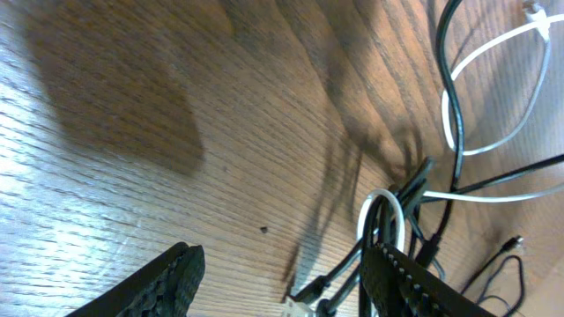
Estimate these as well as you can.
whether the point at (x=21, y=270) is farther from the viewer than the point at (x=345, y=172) no
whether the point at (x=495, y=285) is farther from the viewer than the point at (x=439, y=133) yes
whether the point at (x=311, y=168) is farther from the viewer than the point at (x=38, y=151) yes
